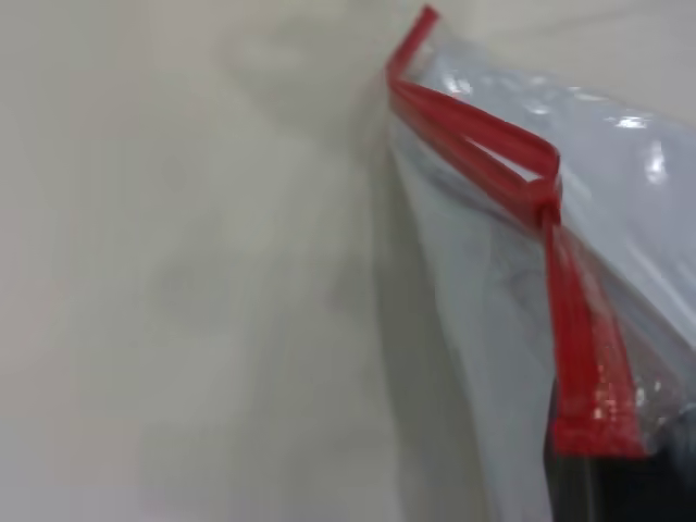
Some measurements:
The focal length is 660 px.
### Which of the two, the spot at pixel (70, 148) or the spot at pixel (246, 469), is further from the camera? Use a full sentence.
As for the spot at pixel (70, 148) and the spot at pixel (246, 469), the farther away is the spot at pixel (70, 148).

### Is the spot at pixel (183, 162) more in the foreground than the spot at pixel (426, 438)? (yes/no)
No.

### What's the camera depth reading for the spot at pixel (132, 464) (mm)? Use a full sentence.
Along the camera's viewing axis, the spot at pixel (132, 464) is 217 mm out.

